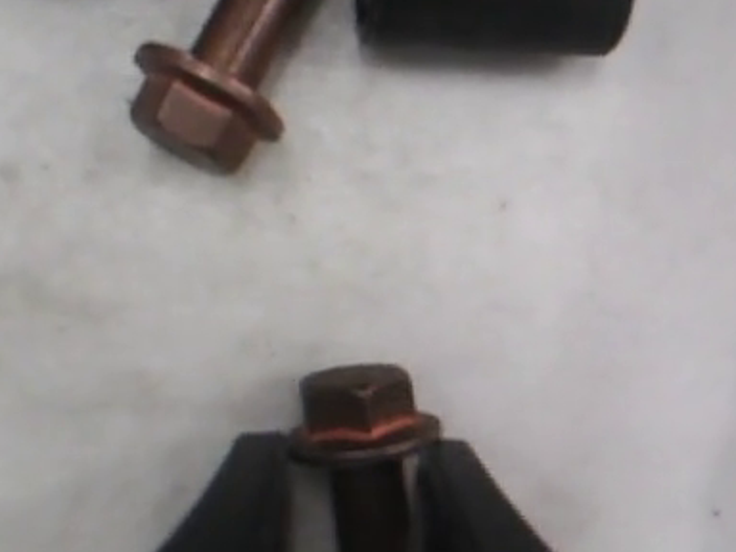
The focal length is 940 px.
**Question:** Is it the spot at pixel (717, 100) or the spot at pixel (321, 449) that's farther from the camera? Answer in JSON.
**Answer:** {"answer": "spot at pixel (717, 100)"}

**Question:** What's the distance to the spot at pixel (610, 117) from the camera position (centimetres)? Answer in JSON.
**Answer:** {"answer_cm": 13.3}

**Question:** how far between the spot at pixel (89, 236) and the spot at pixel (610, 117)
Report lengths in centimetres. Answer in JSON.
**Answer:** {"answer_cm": 7.4}

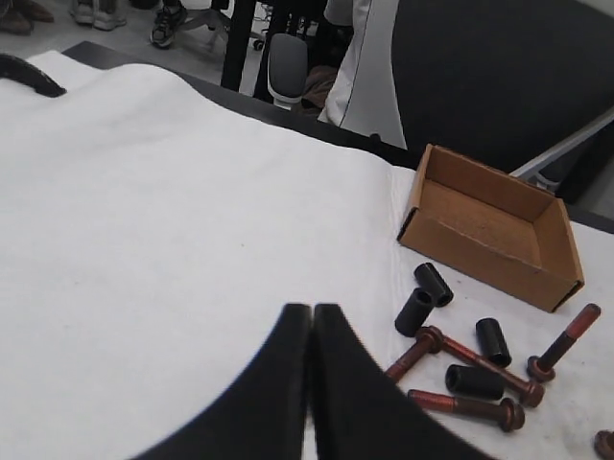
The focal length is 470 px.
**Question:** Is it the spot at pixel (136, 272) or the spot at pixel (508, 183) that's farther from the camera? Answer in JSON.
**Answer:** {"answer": "spot at pixel (508, 183)"}

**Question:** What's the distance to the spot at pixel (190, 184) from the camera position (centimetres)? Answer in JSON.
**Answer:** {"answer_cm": 40.7}

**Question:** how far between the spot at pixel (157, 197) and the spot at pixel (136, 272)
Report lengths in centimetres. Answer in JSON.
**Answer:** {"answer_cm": 8.4}

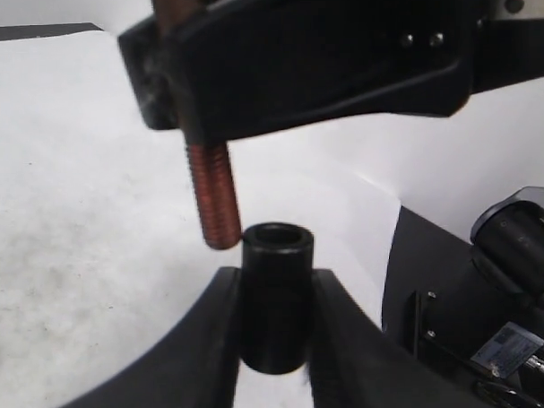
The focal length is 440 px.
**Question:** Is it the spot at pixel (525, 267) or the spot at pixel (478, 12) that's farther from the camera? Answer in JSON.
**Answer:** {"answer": "spot at pixel (525, 267)"}

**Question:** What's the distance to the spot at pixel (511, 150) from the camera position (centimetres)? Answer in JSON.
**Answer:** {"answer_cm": 62.6}

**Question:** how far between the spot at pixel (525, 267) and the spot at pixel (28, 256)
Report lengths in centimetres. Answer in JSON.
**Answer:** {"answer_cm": 41.1}

